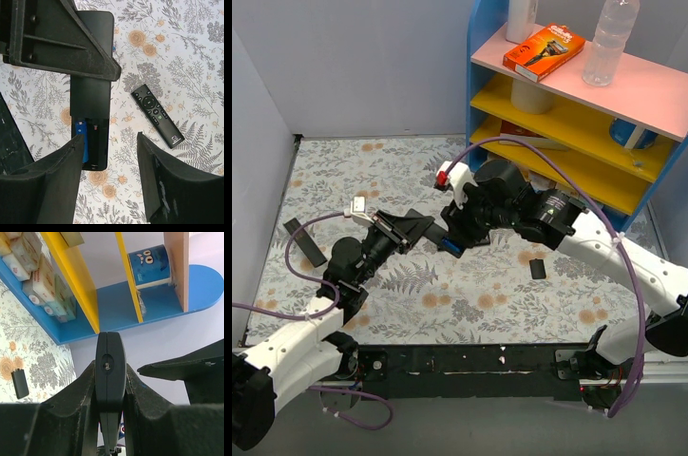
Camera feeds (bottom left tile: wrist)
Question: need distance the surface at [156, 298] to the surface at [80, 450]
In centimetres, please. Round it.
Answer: Approximately 64cm.

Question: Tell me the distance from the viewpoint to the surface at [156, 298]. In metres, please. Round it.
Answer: Around 0.66m.

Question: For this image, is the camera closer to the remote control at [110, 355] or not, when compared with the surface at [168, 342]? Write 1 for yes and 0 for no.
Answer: 1

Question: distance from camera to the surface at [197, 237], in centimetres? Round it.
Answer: Looks like 76cm.

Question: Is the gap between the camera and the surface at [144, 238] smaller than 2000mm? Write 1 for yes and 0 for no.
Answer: 1

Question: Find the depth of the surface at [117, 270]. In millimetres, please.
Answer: 778mm, roughly.

